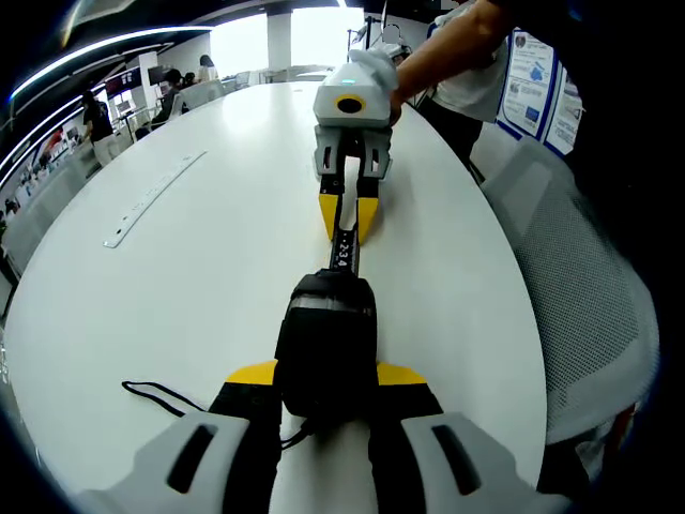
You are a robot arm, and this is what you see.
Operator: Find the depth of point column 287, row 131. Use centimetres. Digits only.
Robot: 47.6
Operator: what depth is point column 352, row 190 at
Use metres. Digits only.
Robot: 0.308
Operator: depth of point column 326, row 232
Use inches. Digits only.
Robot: 9.2
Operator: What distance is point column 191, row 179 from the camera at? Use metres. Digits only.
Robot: 0.327
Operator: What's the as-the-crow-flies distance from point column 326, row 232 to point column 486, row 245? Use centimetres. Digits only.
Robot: 21.1
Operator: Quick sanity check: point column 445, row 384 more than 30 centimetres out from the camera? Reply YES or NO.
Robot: NO
